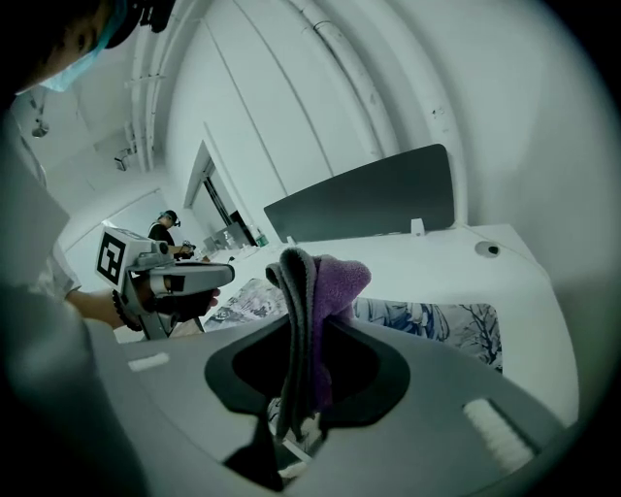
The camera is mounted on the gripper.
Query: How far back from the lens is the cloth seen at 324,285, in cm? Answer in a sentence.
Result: The cloth seen at 324,285 appears at a camera distance of 10.1 cm.
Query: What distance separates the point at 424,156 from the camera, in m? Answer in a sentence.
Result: Looking through the camera, the point at 424,156 is about 0.284 m away.
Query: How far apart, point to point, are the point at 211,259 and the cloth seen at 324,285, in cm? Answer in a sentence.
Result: The point at 211,259 and the cloth seen at 324,285 are 200.0 cm apart.
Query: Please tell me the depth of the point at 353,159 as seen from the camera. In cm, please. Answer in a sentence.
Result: In this image, the depth of the point at 353,159 is roughly 51.6 cm.
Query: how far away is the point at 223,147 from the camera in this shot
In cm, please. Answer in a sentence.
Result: Seen from the camera, the point at 223,147 lies at a depth of 84.8 cm.
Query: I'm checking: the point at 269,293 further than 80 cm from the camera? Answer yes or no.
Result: no
